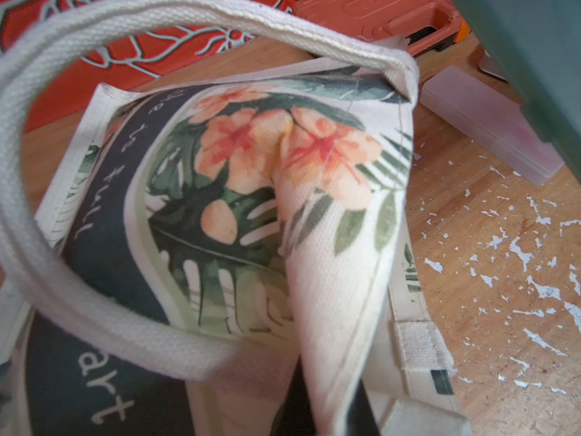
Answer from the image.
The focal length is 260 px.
**Question:** Which is closer to the camera if you compare the point at (393, 193) and the point at (285, 80)?
A: the point at (285, 80) B: the point at (393, 193)
**Answer:** B

**Question:** I'd like to know the distance between the point at (393, 193) and the point at (68, 283).
A: 52 mm B: 112 mm C: 35 mm D: 76 mm
**Answer:** B

**Question:** distance from the point at (66, 323) to the point at (513, 361)?
A: 155 mm B: 313 mm
**Answer:** B

**Question:** Between the point at (578, 390) and the point at (66, 323), what's closest to the camera?
A: the point at (66, 323) B: the point at (578, 390)
**Answer:** A

**Question:** Okay, the point at (513, 361) versus the point at (369, 239): which one's closer to the camera?
A: the point at (369, 239) B: the point at (513, 361)
**Answer:** A

